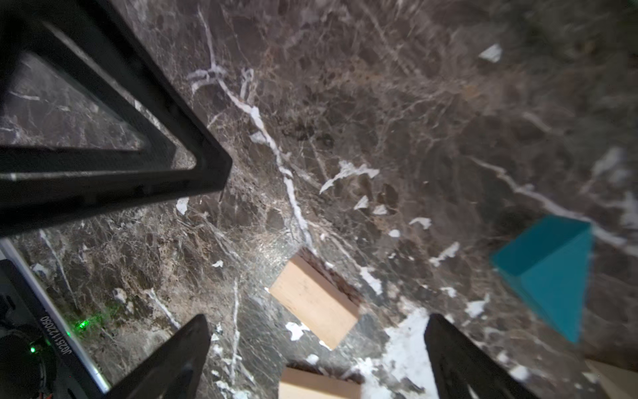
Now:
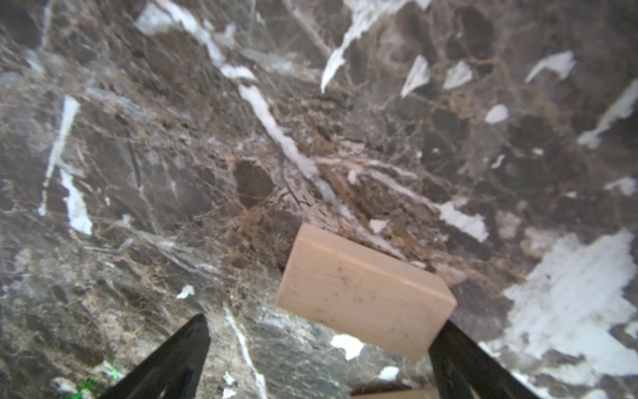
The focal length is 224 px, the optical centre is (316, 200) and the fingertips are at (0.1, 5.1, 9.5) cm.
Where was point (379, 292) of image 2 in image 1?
[321, 300]
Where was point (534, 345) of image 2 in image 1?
[397, 371]
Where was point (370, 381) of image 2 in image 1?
[300, 360]
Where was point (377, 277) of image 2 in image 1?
[322, 292]
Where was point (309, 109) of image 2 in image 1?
[311, 198]
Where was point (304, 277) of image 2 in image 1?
[287, 279]
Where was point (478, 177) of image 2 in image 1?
[381, 260]
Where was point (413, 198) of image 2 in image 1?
[348, 258]
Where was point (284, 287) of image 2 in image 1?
[277, 282]
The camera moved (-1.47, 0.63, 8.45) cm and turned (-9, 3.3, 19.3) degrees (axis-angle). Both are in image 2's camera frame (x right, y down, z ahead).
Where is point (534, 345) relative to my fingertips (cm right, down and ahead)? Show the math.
Match in image 1: (397, 371)
Lens distortion: small
Corrected for the turn = (397, 371) rotated by (9, -3.3, -19.3) degrees = (417, 289)
Parallax in x = 417 − 534 = -117 px
Pixels from centre = 417 − 316 = 101 px
Depth = (focal length × move right − pixels from centre × move ahead) / parallax = (224 × (-1.47) − 101 × 8.45) / (-117) = (-329.28 − 853.45) / (-117) = -1182.73 / (-117) = 10.1 cm
Right of the camera ≈ 9.9 cm
Down from the camera ≈ 6.1 cm
From the fingertips = (right, down, depth) − fingertips = (9.9, 6.1, 10.1) − (0.1, 5.1, 9.5) = (9.8, 1.0, 0.6) cm
Would closing now pinch that exact spot? no
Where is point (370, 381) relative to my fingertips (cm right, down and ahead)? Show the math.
Match in image 1: (300, 360)
Lens distortion: small
Corrected for the turn = (300, 360) rotated by (9, -3.3, -19.3) degrees = (333, 311)
Parallax in y = 311 − 381 = -70 px
Pixels from centre = 311 − 200 = 111 px
Depth = (focal length × move down − pixels from centre × move ahead) / parallax = (224 × 0.63 − 111 × 8.45) / (-70) = (141.12 − 937.95) / (-70) = -796.83 / (-70) = 11.4 cm
Right of the camera ≈ 2.7 cm
Down from the camera ≈ 8.6 cm
From the fingertips = (right, down, depth) − fingertips = (2.7, 8.6, 11.4) − (0.1, 5.1, 9.5) = (2.6, 3.5, 1.9) cm
Would closing now pinch that exact spot? no
